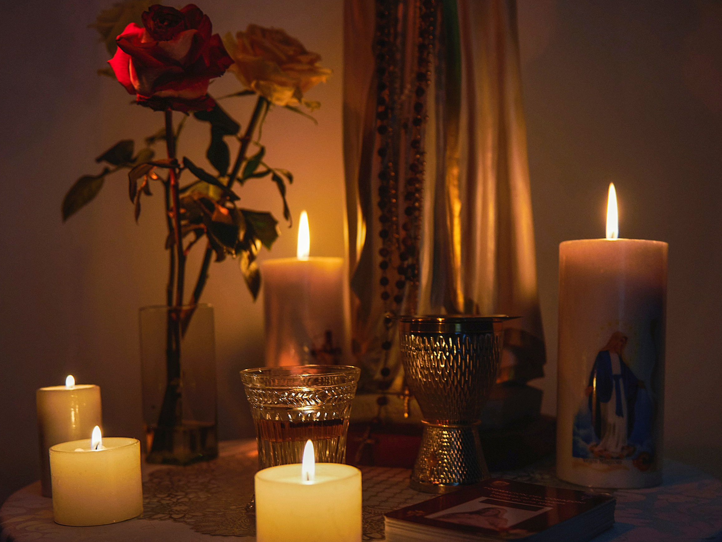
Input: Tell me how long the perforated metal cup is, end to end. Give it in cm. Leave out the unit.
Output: 11.3
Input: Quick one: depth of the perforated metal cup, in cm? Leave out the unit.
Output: 57.4
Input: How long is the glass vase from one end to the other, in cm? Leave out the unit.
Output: 12.0
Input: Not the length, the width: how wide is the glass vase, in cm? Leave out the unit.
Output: 5.7
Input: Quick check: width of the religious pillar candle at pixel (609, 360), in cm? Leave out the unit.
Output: 6.9
